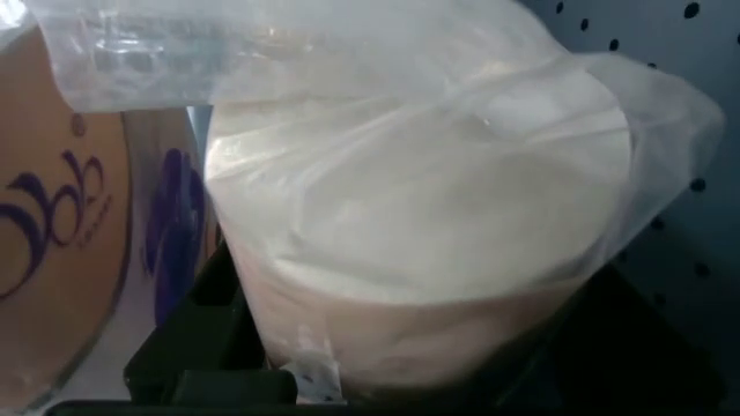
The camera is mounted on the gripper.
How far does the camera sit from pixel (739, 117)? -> Around 16.7 cm.
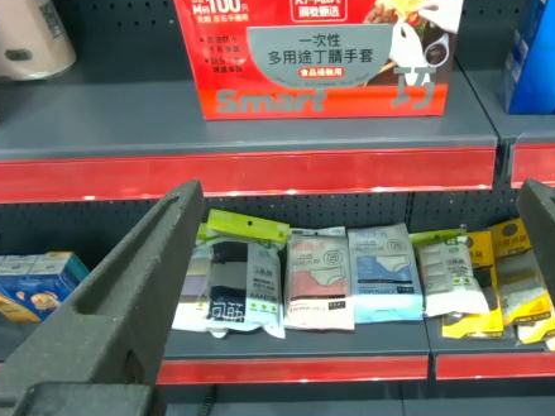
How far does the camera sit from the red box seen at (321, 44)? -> Around 35.9 cm.
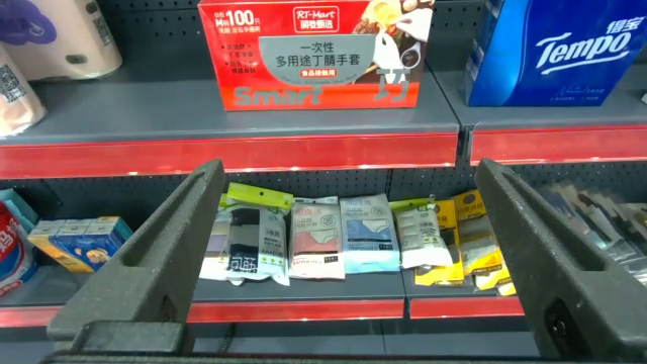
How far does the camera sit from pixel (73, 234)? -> Around 63.8 cm.
